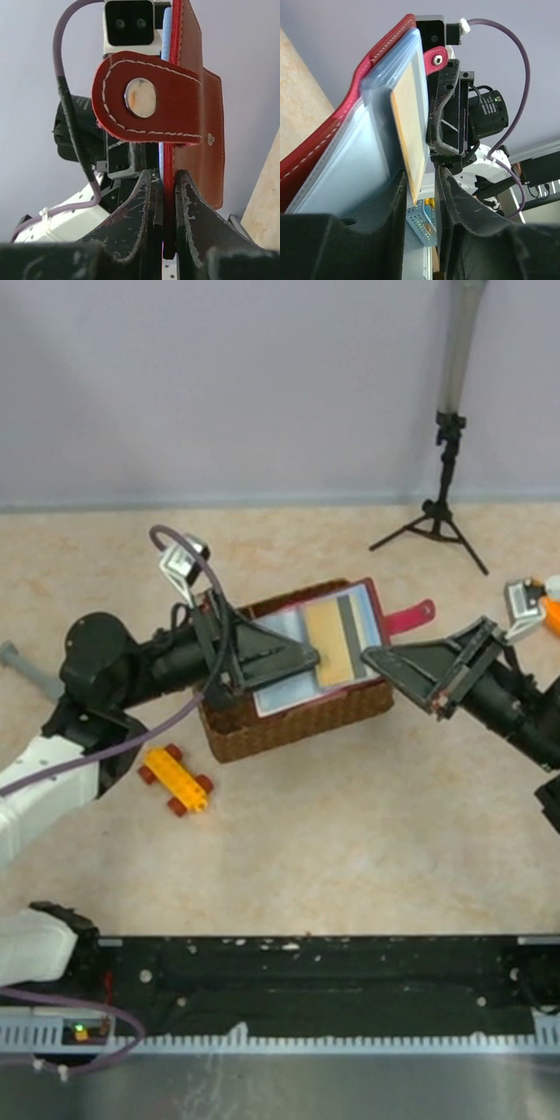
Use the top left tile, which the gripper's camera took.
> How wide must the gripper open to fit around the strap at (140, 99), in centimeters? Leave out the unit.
2.8
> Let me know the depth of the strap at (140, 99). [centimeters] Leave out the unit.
10.8
